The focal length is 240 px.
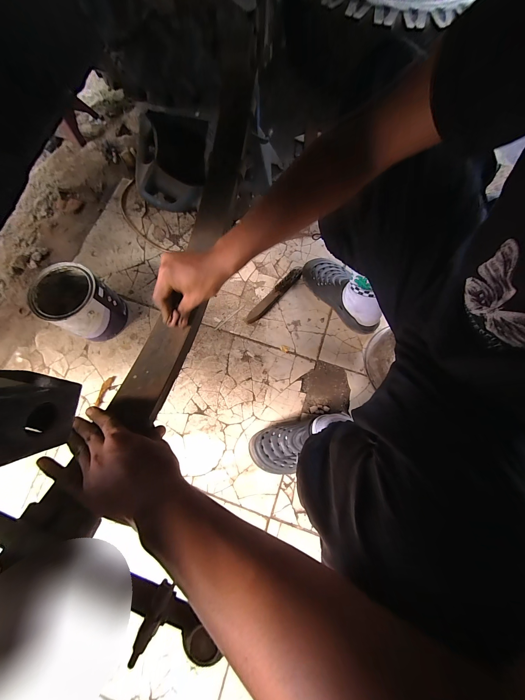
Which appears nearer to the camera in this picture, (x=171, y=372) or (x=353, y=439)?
(x=353, y=439)

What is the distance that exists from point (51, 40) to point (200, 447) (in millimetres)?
664

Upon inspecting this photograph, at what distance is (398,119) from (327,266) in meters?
0.428

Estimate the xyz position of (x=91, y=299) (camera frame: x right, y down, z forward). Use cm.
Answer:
(-39.4, -11.5, 55.6)

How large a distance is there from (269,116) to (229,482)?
1.294 metres

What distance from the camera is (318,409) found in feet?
2.126

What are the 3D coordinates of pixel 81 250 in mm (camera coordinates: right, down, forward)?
(-570, -315, 763)

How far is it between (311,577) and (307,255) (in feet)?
2.494

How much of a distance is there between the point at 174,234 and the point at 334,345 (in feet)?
2.046

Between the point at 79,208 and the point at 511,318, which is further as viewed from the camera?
the point at 79,208

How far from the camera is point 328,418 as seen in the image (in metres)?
0.546

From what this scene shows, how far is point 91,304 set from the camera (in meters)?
0.562

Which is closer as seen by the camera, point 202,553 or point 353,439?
point 202,553

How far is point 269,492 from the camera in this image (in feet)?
1.933

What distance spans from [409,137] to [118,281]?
2.474ft

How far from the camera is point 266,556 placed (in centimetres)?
17.2

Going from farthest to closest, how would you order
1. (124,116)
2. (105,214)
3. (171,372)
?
(124,116)
(105,214)
(171,372)

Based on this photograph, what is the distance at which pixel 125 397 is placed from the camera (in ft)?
1.159

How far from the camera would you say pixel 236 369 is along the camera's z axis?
0.673 meters

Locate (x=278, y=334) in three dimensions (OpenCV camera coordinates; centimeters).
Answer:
(4.6, -4.4, 69.6)

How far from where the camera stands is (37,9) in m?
0.196

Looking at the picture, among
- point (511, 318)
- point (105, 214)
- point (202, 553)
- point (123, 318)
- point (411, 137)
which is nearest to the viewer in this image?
point (202, 553)

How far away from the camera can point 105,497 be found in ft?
0.823
